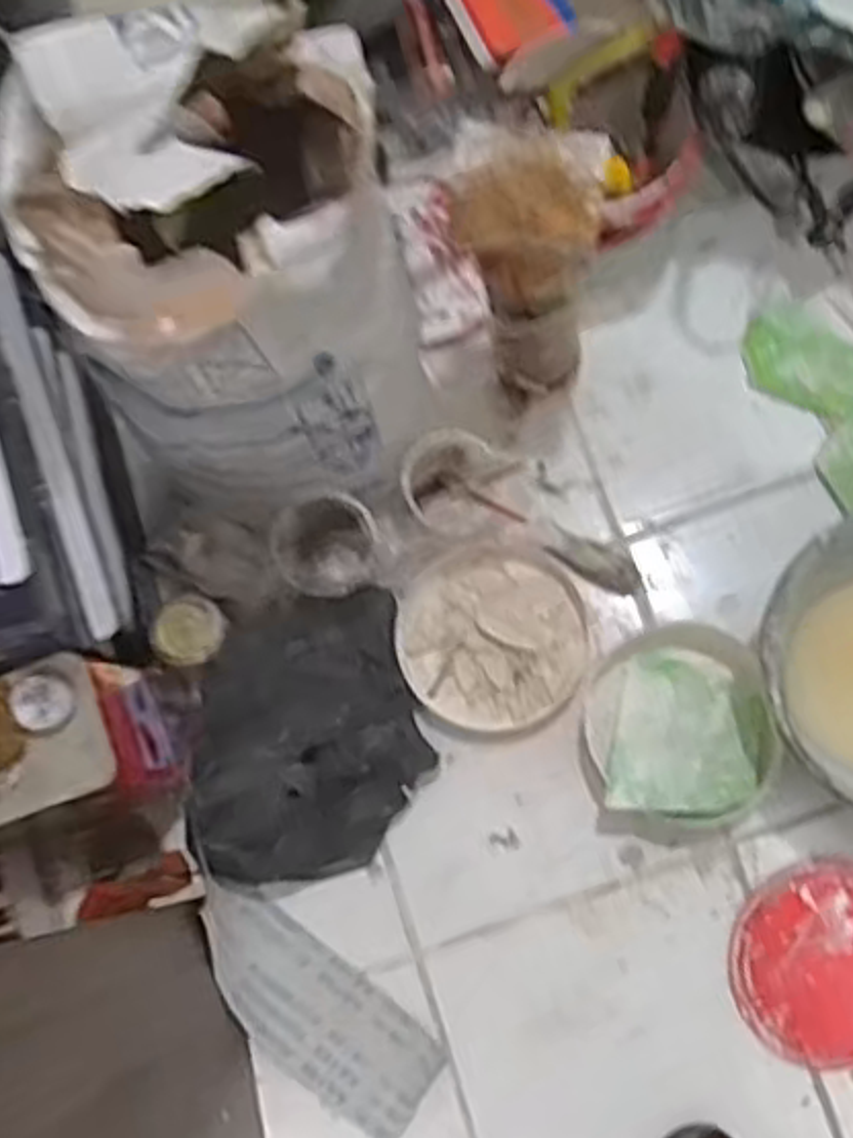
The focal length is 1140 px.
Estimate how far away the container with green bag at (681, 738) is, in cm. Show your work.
Endpoints: (680, 622), (680, 830)
Real size ≈ 18.9 cm
Size in the image = 830 - 622 = 208 px
Distance = focal length × real size / size in the image = 1140 × 18.9 / 208 = 103.6 cm
